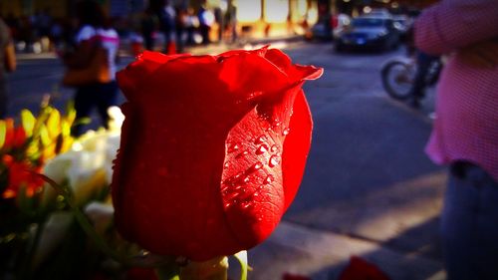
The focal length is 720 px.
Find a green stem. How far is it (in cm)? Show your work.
Location: (101, 240)
Edge pixels: (37, 174), (169, 266)
Size in the image = √((169 - 37)² + (266 - 174)²) = 161 px
Physical size ≈ 5.6 cm
Depth = focal length · physical size / size in the image = 720 · 5.6 / 161 = 25.0 cm
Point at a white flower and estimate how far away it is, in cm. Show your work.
Location: (86, 163)
Edge pixels: (46, 201), (122, 115)
Size in the image = √((122 - 46)² + (201 - 115)²) = 115 px
Physical size ≈ 4.9 cm
Depth = focal length · physical size / size in the image = 720 · 4.9 / 115 = 30.7 cm
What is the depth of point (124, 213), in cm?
25.1
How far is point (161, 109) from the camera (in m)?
0.25
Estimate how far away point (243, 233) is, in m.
0.25
